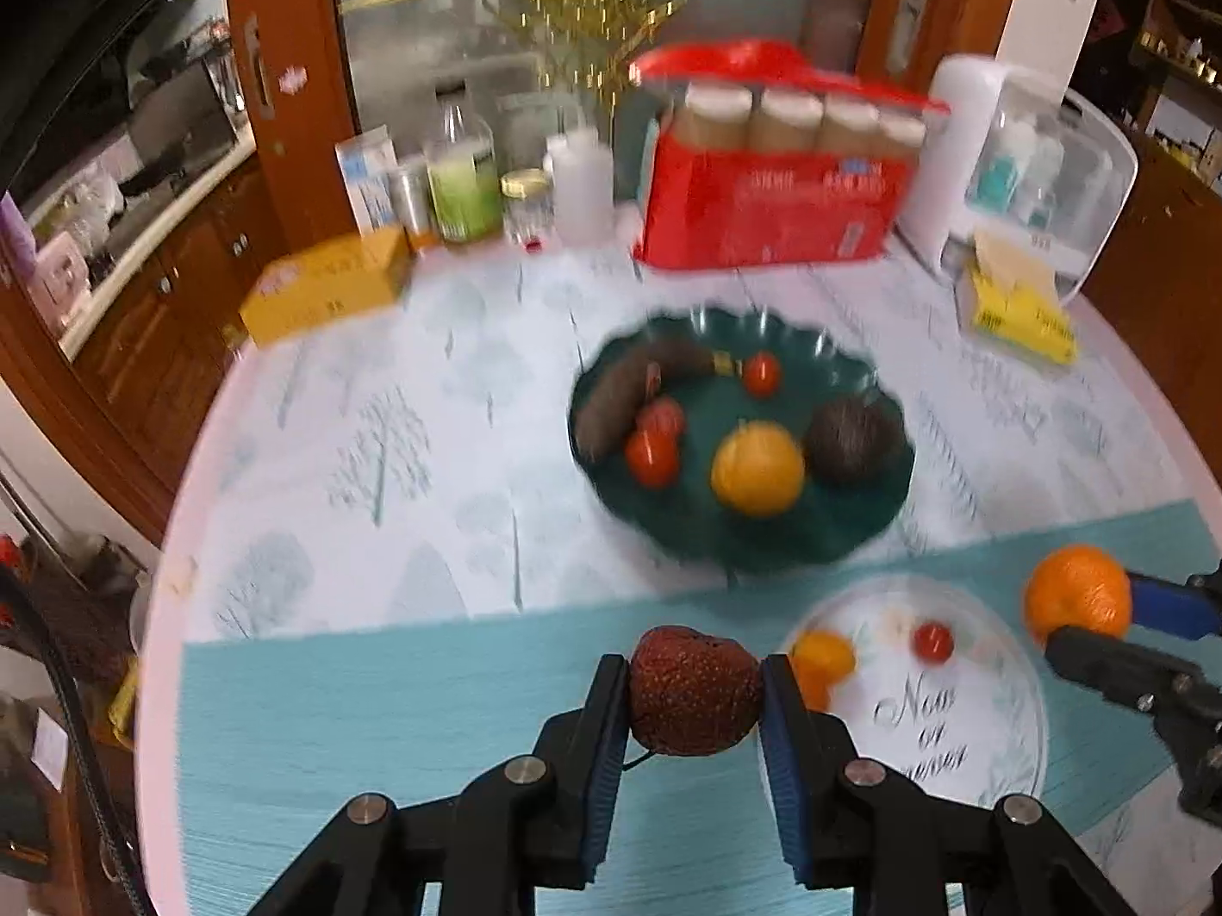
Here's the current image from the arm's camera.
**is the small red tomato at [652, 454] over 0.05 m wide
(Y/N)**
N

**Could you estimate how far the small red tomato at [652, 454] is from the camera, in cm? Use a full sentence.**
From the lens, the small red tomato at [652, 454] is about 31.9 cm away.

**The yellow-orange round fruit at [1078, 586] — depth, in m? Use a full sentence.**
The range from the camera to the yellow-orange round fruit at [1078, 586] is 0.135 m.

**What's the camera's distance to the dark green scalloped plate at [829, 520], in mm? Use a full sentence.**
The distance between the lens and the dark green scalloped plate at [829, 520] is 338 mm.

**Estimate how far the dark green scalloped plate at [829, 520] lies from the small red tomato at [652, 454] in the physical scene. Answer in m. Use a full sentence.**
The small red tomato at [652, 454] and the dark green scalloped plate at [829, 520] are 0.122 m apart.

